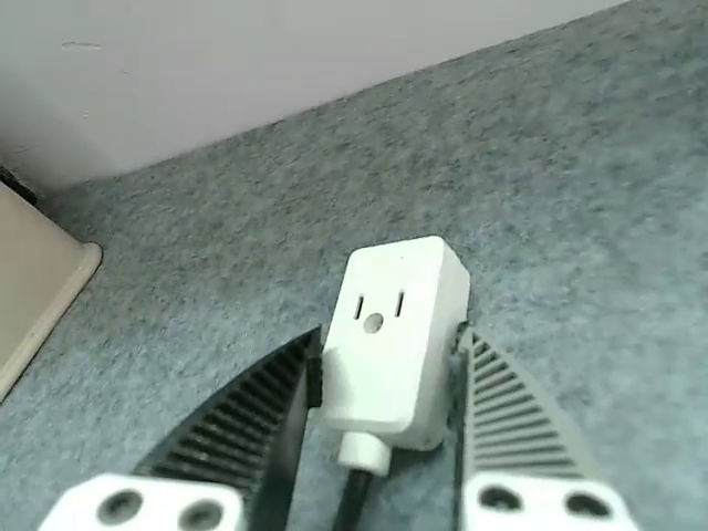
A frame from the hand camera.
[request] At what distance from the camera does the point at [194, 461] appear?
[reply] About 8.7cm
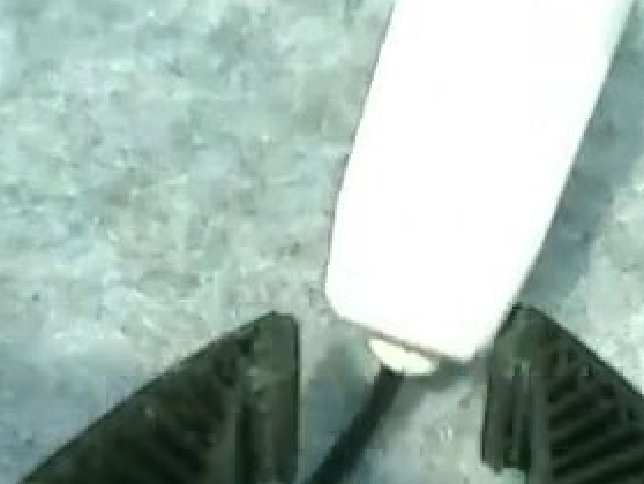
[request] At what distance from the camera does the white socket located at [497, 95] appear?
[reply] About 10.9cm
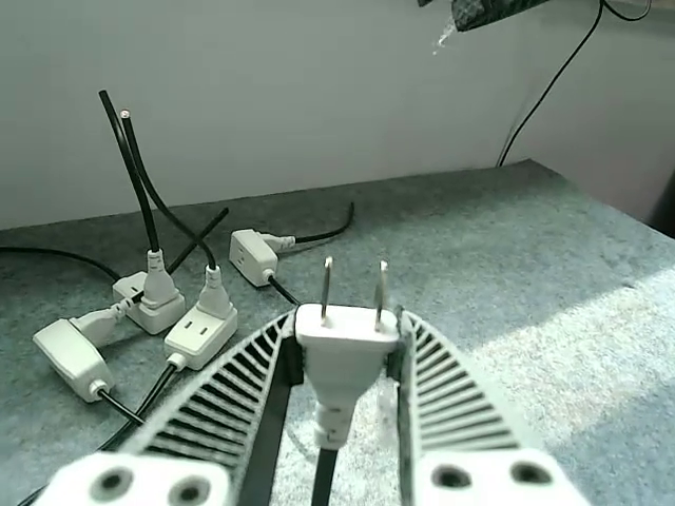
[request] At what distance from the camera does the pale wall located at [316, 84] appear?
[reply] About 47.8cm
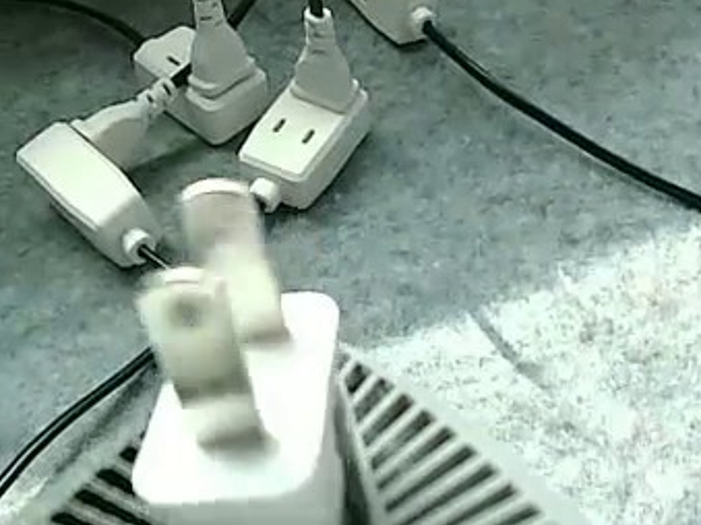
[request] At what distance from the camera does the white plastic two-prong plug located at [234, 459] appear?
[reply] About 8.6cm
